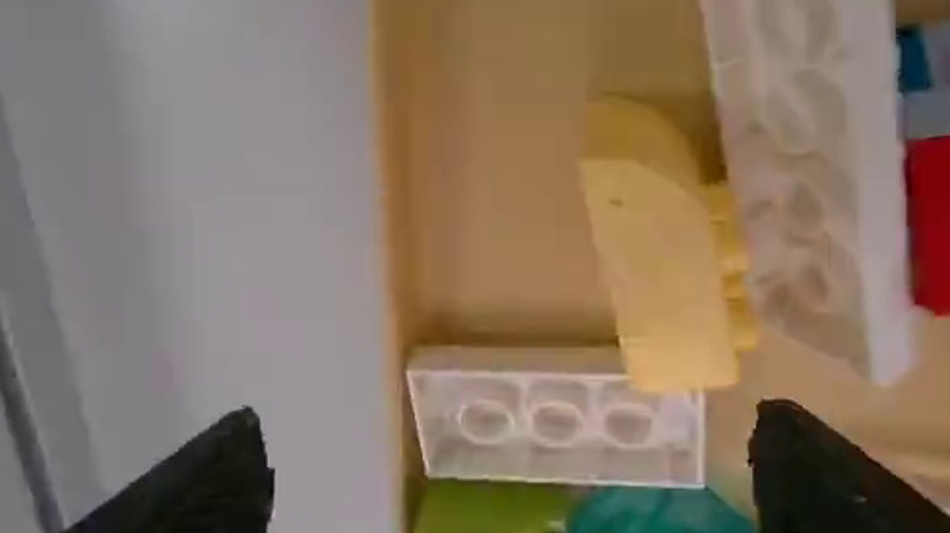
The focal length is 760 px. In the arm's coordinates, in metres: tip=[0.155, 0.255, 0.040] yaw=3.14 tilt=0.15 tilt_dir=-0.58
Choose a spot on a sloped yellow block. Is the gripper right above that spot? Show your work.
Sloped yellow block: at (660, 282)
Spot straight below the gripper: (553, 209)
Gap right in the image ≈ 0.021 m
Gap up in the image ≈ -0.001 m
Image right, in the arm's axes = (cos(yaw), sin(yaw)) = (cos(3.14), sin(3.14)) = (-1.000, 0.002)
Image up, in the arm's axes = (-sin(yaw), cos(yaw)) = (-0.002, -1.000)
Move = gap right × image right + gap up × image up = 0.021 × (-1.000, 0.002) + (-0.001) × (-0.002, -1.000) = (-0.021, 0.001) m
New position = tip + move = (0.155, 0.255) + (-0.021, 0.001) = (0.134, 0.256) m
Length of the move = √((-0.021)² + 0.001²) = 0.021 m
Lined up (within 0.02 m)? 0.021 ≥ 0.02, so no
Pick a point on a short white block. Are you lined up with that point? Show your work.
Short white block: at (553, 415)
Spot straight below the gripper: (553, 209)
Gap right in the image ≈ 0.001 m
Gap up in the image ≈ -0.047 m
Image right, in the arm's axes = (cos(yaw), sin(yaw)) = (cos(3.14), sin(3.14)) = (-1.000, 0.002)
Image up, in the arm's axes = (-sin(yaw), cos(yaw)) = (-0.002, -1.000)
Move = gap right × image right + gap up × image up = 0.001 × (-1.000, 0.002) + (-0.047) × (-0.002, -1.000) = (-0.001, 0.047) m
New position = tip + move = (0.155, 0.255) + (-0.001, 0.047) = (0.154, 0.302) m
Length of the move = √((-0.001)² + 0.047²) = 0.047 m
Lined up (within 0.02 m)? 0.047 ≥ 0.02, so no
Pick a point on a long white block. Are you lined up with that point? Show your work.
Long white block: at (805, 86)
Spot straight below the gripper: (553, 209)
Gap right in the image ≈ 0.044 m
Gap up in the image ≈ 0.032 m
Image right, in the arm's axes = (cos(yaw), sin(yaw)) = (cos(3.14), sin(3.14)) = (-1.000, 0.002)
Image up, in the arm's axes = (-sin(yaw), cos(yaw)) = (-0.002, -1.000)
Move = gap right × image right + gap up × image up = 0.044 × (-1.000, 0.002) + 0.032 × (-0.002, -1.000) = (-0.044, -0.032) m
New position = tip + move = (0.155, 0.255) + (-0.044, -0.032) = (0.111, 0.223) m
Length of the move = √((-0.044)² + (-0.032)²) = 0.054 m
Lined up (within 0.02 m)? 0.054 ≥ 0.02, so no
